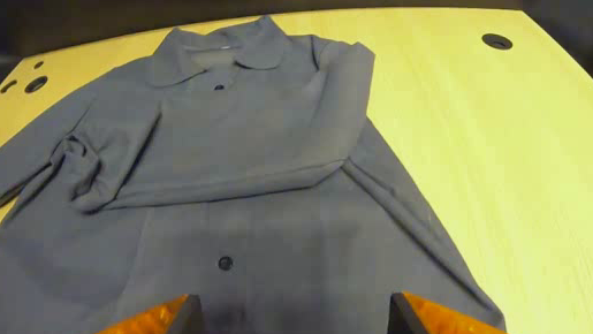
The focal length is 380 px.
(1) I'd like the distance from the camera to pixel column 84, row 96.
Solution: It's 50.1 cm away.
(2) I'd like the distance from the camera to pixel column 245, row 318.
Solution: It's 26.8 cm away.
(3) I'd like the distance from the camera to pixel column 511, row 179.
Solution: It's 34.3 cm away.
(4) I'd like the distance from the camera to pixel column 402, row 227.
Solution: It's 31.7 cm away.
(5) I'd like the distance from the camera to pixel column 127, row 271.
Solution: It's 30.4 cm away.
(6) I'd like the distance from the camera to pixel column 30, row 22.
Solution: It's 54.5 cm away.
